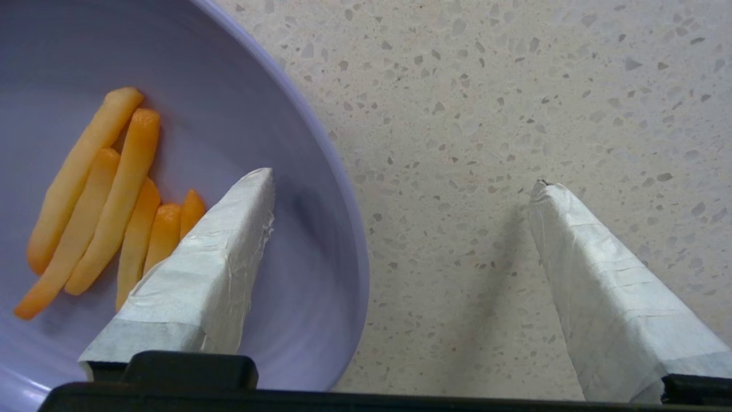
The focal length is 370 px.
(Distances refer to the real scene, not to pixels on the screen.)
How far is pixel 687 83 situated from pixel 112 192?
19.1 cm

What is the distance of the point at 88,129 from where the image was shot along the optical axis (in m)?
0.123

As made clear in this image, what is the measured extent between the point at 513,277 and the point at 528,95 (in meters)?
0.069

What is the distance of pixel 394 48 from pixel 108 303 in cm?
15.9

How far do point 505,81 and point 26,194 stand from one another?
17.9cm

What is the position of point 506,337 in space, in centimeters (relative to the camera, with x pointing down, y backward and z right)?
(5.6, -15.8, 6.0)

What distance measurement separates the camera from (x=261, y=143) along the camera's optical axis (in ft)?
0.417

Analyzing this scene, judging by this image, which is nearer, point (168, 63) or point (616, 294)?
point (616, 294)

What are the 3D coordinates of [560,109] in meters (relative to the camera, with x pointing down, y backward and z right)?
(-0.031, -0.117, 0.062)

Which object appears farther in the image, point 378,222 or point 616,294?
point 378,222

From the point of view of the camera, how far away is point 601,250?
9.1cm

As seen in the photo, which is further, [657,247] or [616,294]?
[657,247]

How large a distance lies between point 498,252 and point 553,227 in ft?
0.121

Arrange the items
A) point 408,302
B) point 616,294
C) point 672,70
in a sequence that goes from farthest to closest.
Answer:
point 408,302, point 672,70, point 616,294

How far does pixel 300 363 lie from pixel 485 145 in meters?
0.113

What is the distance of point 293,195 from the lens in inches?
5.24

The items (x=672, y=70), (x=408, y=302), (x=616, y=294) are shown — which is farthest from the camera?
(x=408, y=302)

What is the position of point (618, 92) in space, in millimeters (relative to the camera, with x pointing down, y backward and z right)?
(-36, -114, 78)

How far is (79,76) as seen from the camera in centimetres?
12.2

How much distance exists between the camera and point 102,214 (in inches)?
5.22

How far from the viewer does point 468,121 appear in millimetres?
121

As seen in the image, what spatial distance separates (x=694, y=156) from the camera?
12.0cm

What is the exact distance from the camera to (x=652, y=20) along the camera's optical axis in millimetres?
106
